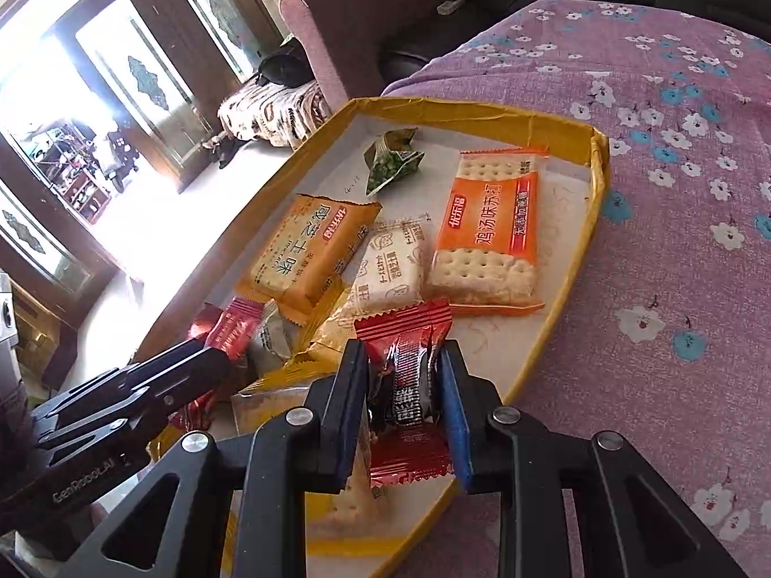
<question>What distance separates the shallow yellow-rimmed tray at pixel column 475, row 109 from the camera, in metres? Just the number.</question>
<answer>0.239</answer>
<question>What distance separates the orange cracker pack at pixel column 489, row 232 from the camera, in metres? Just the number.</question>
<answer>0.192</answer>
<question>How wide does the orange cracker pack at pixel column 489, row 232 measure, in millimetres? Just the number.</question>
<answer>57</answer>
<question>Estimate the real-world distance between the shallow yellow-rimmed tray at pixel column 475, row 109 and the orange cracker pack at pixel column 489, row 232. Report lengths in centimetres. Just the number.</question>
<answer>10.7</answer>
